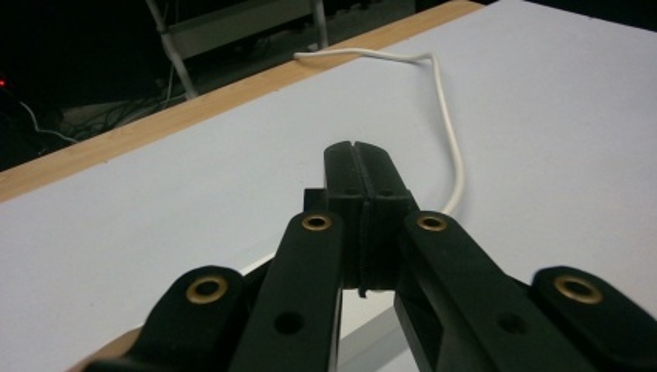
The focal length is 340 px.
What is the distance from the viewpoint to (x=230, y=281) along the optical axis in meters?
0.063

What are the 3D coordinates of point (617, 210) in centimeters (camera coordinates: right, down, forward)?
(20.3, 1.7, 23.4)

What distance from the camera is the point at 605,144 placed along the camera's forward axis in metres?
0.280

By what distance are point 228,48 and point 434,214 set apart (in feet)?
7.046

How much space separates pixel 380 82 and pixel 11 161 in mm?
1451

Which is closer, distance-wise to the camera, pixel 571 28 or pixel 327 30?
pixel 571 28

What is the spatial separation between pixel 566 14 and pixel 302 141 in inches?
16.60

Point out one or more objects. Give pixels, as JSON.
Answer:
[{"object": "cord", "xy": [453, 140]}]

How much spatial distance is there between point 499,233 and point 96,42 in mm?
1990

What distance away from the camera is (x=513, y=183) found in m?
0.263

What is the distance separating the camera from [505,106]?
0.334 m

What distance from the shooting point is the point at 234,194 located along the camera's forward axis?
0.295 m

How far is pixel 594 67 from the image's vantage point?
1.187 feet

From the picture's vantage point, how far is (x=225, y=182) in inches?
12.12

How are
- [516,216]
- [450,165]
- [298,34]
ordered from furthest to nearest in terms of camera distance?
[298,34], [450,165], [516,216]

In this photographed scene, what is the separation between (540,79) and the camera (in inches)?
14.15

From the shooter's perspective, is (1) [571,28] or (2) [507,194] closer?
(2) [507,194]

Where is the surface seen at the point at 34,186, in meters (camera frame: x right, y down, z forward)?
(-0.321, 0.001, 0.364)
